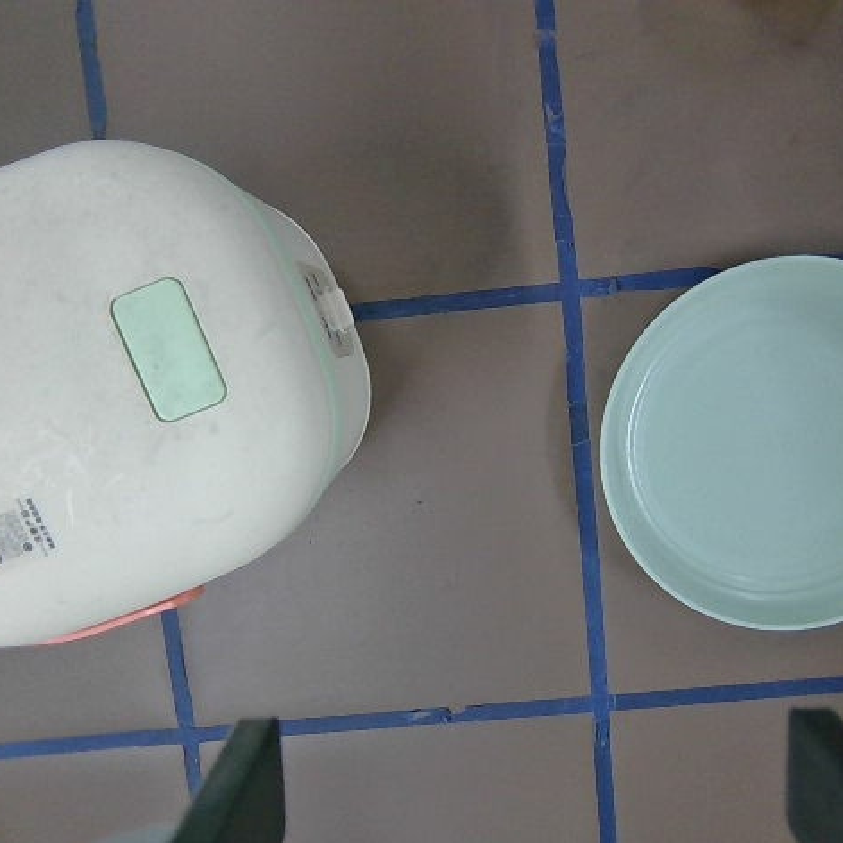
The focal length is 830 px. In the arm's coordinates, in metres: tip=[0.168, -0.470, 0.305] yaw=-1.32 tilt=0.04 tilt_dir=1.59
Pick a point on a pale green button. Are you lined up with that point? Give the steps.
Pale green button: at (154, 317)
Where the gripper would land: (514, 486)
Offset right in the picture ~ -0.121 m
Offset up in the picture ~ 0.089 m
Picture right, in the arm's axes = (cos(yaw), sin(yaw)) = (cos(-1.32), sin(-1.32)) = (0.248, -0.969)
Picture up, in the arm's axes = (-sin(yaw), cos(yaw)) = (0.969, 0.248)
Move = offset right * picture right + offset up * picture up = -0.121 * (0.248, -0.969) + 0.089 * (0.969, 0.248) = (0.056, 0.139) m
Target = tip + move = (0.168, -0.470) + (0.056, 0.139) = (0.224, -0.331) m
Length of the move = sqrt(0.056**2 + 0.139**2) = 0.150 m
Lined up (within 0.02 m)? 0.150 >= 0.02, so no
